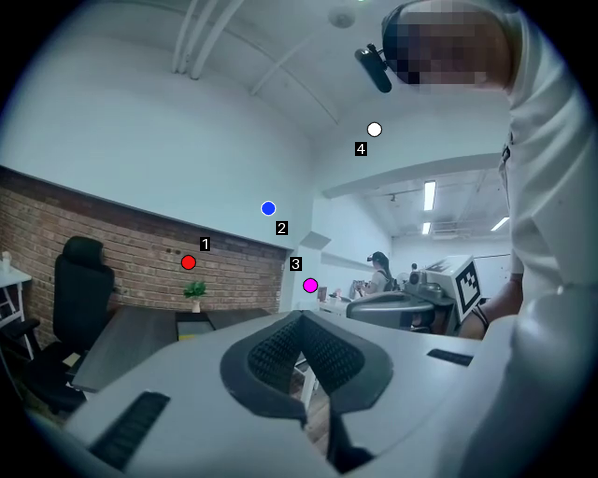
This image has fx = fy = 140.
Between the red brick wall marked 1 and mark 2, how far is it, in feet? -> Approx. 2.8 ft.
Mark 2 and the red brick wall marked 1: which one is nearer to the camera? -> The red brick wall marked 1.
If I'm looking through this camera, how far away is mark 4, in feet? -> Approx. 4.1 ft.
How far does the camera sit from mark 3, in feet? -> Approx. 5.3 ft.
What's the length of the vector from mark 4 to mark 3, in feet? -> Approx. 6.4 ft.
